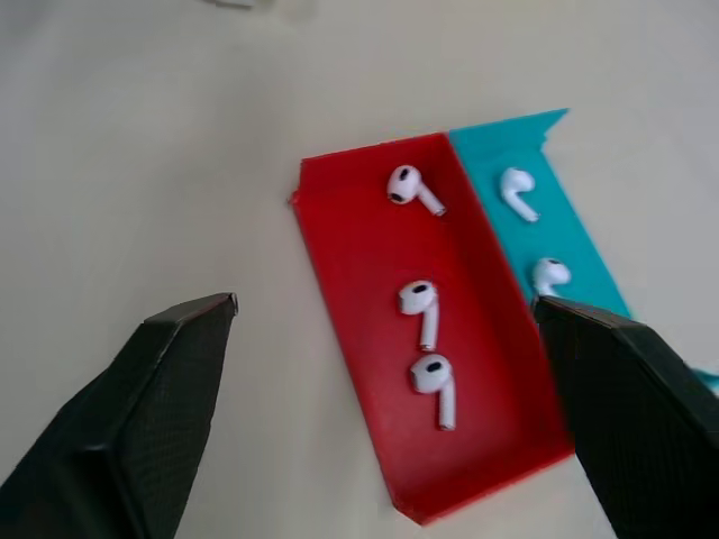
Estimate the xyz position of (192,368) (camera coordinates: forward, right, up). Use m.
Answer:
(0.075, -0.027, -0.017)

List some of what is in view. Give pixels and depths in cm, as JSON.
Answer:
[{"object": "shallow red tray", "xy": [351, 288], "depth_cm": 21.8}]

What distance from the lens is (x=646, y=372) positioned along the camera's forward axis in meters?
0.064

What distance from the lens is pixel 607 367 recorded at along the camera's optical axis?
7.2 cm

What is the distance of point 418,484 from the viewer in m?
0.189

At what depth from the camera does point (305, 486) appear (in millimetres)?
180

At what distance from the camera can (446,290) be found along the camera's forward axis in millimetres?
226

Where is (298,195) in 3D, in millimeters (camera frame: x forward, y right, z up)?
(229, -28, 37)

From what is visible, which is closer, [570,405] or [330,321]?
[570,405]

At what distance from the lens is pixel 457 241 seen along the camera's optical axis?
236 mm

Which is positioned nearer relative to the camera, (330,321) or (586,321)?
(586,321)

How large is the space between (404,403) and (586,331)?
134mm

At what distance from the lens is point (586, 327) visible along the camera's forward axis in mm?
79

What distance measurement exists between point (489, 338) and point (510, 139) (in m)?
0.121

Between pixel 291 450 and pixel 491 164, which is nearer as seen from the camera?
pixel 291 450

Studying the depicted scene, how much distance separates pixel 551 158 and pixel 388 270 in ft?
0.436

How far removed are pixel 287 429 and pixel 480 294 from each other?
0.115 m

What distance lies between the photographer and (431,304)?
0.717ft
